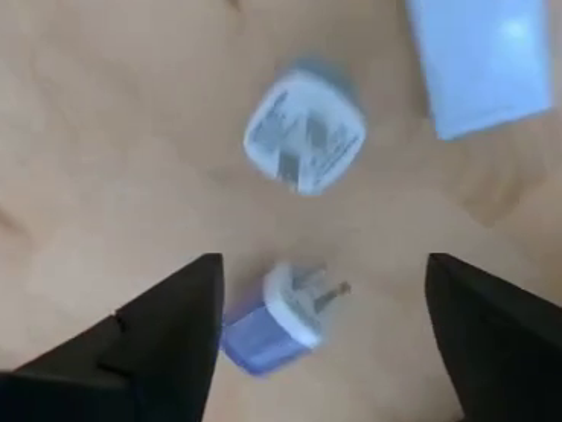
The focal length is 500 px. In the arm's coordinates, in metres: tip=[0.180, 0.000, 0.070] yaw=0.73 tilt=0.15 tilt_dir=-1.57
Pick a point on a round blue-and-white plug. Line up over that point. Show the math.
Round blue-and-white plug: at (305, 133)
Going straight down, the gripper lands at: (325, 184)
Offset right in the image ≈ -0.007 m
Offset up in the image ≈ 0.015 m
Image right, in the arm's axes = (cos(yaw), sin(yaw)) = (cos(0.73), sin(0.73)) = (0.745, 0.667)
Image up, in the arm's axes = (-sin(yaw), cos(yaw)) = (-0.667, 0.745)
Move = offset right × image right + offset up × image up = -0.007 × (0.745, 0.667) + 0.015 × (-0.667, 0.745) = (-0.015, 0.007) m
Goal = tip + move = (0.180, 0.000) + (-0.015, 0.007) = (0.165, 0.007) m
Length of the move = √((-0.015)² + 0.007²) = 0.017 m
Lined up to begin with (within 0.02 m)? 0.017 < 0.02, so yes
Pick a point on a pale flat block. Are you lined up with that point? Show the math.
Pale flat block: at (475, 17)
Going straight down, the gripper lands at: (325, 184)
Offset right in the image ≈ 0.041 m
Offset up in the image ≈ 0.046 m
Image right, in the arm's axes = (cos(yaw), sin(yaw)) = (cos(0.73), sin(0.73)) = (0.745, 0.667)
Image up, in the arm's axes = (-sin(yaw), cos(yaw)) = (-0.667, 0.745)
Move = offset right × image right + offset up × image up = 0.041 × (0.745, 0.667) + 0.046 × (-0.667, 0.745) = (0.000, 0.062) m
Goal = tip + move = (0.180, 0.000) + (0.000, 0.062) = (0.180, 0.062) m
Length of the move = √(0.000² + 0.062²) = 0.062 m
Lined up (within 0.02 m)? 0.062 ≥ 0.02, so no
